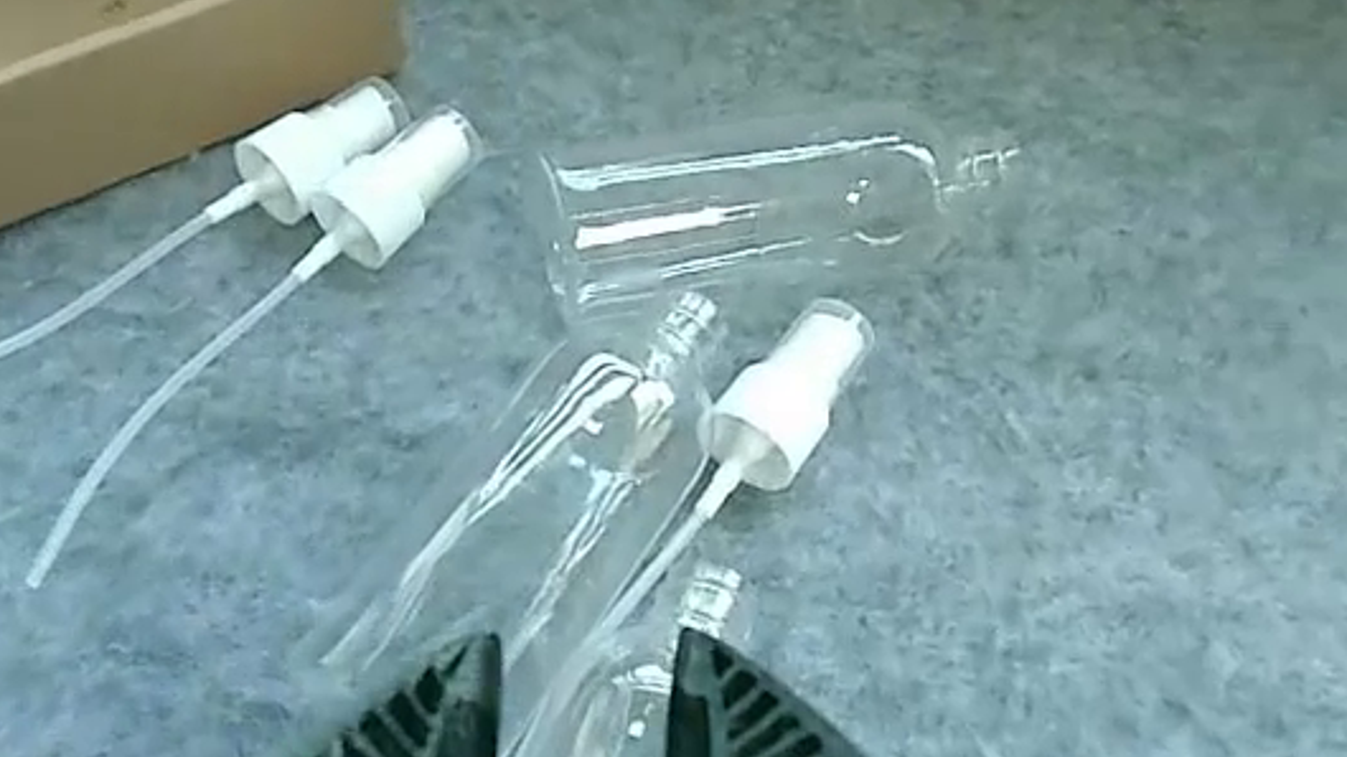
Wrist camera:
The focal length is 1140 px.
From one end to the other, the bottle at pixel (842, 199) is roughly 118 mm.
